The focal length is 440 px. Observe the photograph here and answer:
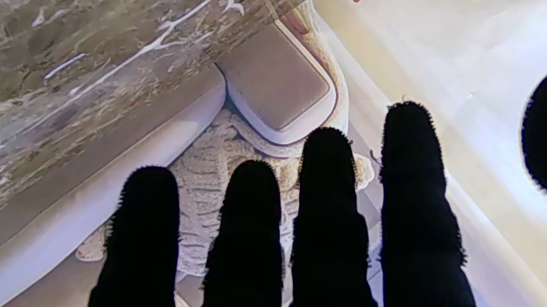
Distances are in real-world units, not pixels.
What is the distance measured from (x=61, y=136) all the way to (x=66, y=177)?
0.330ft

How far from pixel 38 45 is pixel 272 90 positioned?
277 millimetres

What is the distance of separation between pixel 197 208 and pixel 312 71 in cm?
19.1

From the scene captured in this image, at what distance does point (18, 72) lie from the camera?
0.792 ft

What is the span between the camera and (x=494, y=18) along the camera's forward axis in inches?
19.39

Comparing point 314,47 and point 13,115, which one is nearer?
point 13,115

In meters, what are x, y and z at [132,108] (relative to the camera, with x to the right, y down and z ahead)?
(-0.140, -0.046, 0.455)

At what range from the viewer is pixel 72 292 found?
482 millimetres

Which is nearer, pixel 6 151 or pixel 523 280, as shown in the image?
pixel 6 151

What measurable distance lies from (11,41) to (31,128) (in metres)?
0.14

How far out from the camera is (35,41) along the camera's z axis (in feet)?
0.73

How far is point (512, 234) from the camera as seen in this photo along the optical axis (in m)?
0.44

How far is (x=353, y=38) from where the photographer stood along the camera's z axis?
0.49m

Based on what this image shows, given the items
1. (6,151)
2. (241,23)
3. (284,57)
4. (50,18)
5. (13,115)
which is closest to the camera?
(50,18)

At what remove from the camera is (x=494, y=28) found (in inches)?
19.25

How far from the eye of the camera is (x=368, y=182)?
18.58 inches

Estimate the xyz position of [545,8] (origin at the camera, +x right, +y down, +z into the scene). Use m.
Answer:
(0.335, -0.178, 0.503)

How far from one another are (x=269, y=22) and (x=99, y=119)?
20.6 cm

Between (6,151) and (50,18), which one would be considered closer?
(50,18)

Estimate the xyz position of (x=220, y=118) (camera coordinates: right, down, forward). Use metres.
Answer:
(-0.056, -0.040, 0.492)

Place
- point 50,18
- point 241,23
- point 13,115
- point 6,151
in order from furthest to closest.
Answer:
point 241,23, point 6,151, point 13,115, point 50,18

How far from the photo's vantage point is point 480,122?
0.46 metres

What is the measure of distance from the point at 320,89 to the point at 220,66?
0.12m
